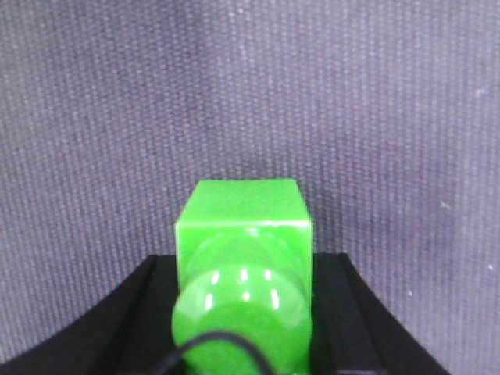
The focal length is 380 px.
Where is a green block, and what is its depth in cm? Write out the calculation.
Location: (244, 232)
Endpoints: (178, 275), (310, 277)
Size in the image = √((310 - 178)² + (277 - 275)²) = 132 px
Real size ≈ 3.0 cm
Depth = focal length · real size / size in the image = 380 · 3.0 / 132 = 8.6 cm
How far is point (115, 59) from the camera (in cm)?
12.6
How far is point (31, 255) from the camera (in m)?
0.145
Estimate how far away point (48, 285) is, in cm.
14.8
